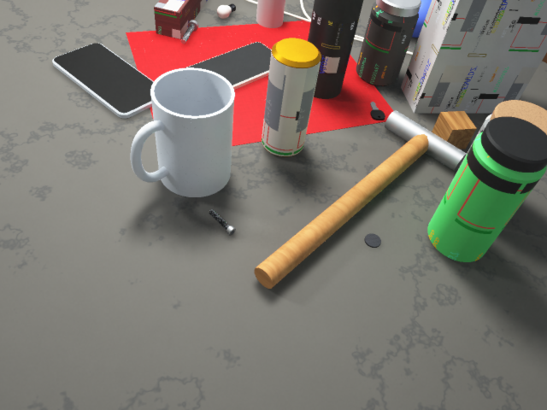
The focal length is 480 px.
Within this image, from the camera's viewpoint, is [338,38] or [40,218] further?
[338,38]

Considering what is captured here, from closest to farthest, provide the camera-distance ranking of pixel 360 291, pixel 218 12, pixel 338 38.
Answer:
pixel 360 291 < pixel 338 38 < pixel 218 12

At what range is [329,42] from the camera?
2.013 ft

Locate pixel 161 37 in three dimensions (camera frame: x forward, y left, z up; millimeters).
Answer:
(735, 166, 251)

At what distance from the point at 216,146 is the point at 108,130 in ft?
0.575

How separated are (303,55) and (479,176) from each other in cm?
21.5

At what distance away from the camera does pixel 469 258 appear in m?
0.503

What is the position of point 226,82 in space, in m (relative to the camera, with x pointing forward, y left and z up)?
(0.495, 0.048, 0.124)

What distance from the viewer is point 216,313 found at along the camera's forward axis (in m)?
0.449

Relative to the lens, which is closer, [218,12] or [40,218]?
[40,218]

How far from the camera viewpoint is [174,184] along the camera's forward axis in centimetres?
52.8

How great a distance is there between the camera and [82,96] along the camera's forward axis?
629 mm

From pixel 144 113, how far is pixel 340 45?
0.264m

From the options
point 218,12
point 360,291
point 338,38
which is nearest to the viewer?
point 360,291

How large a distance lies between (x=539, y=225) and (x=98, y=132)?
538 millimetres

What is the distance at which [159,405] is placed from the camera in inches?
15.45

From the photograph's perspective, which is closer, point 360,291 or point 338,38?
point 360,291

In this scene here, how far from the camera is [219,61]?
697 millimetres

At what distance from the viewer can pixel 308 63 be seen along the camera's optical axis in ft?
1.625

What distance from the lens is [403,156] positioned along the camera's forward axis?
58.1cm

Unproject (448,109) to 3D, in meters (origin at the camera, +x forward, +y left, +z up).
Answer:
(0.686, -0.253, 0.138)

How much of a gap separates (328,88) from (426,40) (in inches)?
5.67

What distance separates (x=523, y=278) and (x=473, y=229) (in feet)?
0.328
